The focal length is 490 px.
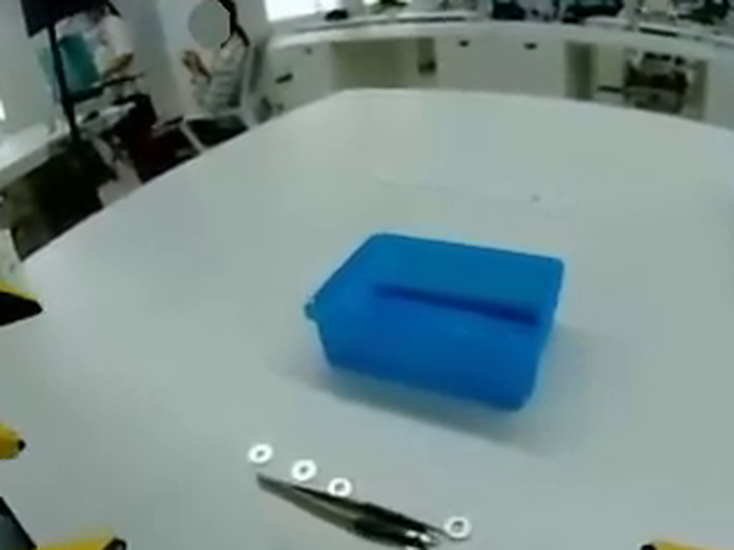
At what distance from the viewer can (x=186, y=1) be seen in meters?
3.432

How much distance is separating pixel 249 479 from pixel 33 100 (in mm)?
4658

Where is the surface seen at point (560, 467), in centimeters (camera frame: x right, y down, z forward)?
(11.4, 11.2, 25.7)

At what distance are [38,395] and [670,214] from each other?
0.692 m

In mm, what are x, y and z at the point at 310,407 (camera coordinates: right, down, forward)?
(-40, 91, 329)

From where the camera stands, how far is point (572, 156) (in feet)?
2.188

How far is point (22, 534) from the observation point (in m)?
0.253

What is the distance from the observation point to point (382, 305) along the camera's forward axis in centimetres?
41.1

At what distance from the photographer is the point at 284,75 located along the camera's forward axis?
3333mm

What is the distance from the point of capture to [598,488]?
0.239m

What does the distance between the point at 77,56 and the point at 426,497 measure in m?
1.893

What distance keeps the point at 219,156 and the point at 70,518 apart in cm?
74.4

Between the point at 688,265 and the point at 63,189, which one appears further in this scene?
the point at 63,189

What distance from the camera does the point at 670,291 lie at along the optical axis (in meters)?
0.377

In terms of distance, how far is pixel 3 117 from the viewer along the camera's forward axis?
3271mm

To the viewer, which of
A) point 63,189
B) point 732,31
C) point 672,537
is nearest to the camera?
point 672,537

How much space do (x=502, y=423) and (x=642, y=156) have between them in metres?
0.561

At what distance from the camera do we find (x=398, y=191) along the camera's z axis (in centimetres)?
61.8

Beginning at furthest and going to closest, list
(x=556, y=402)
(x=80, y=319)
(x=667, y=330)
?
(x=80, y=319) > (x=667, y=330) > (x=556, y=402)

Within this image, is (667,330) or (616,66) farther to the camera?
(616,66)

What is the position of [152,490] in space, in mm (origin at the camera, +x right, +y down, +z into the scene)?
(-143, 140, 279)

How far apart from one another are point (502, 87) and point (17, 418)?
268.5cm

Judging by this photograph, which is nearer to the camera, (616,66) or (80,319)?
(80,319)
